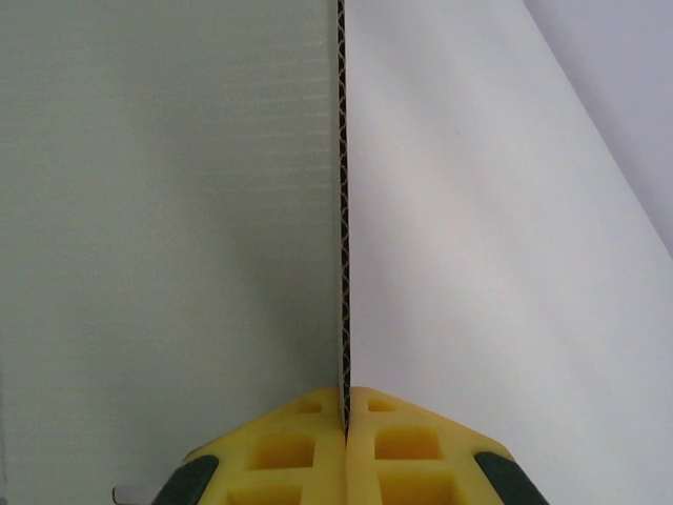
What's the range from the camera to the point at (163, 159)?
~11.4 cm
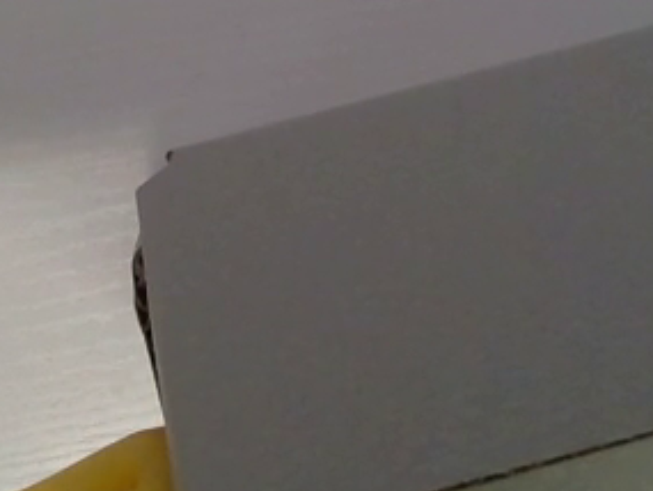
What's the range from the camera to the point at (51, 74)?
~17.8 cm
